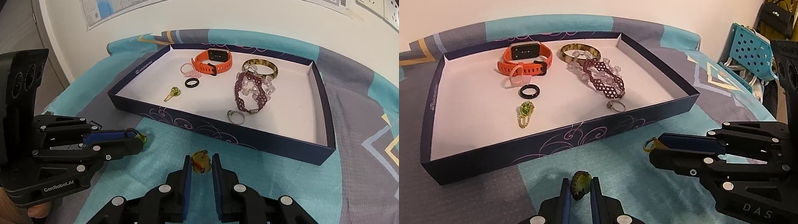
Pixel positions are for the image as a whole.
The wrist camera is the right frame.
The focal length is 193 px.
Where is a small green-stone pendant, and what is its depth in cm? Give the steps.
Location: (581, 182)
Endpoints: (578, 200), (582, 170)
Span in the image = √((582 - 578)² + (200 - 170)²) = 30 px
True span ≈ 2.1 cm
Distance from the camera = focal length × true span / span in the image = 193 × 2.1 / 30 = 13.5 cm
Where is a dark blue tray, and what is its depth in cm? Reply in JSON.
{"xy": [547, 137], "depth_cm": 13.5}
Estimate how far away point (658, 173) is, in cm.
15.8
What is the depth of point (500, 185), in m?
0.132
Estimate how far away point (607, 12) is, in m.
0.345
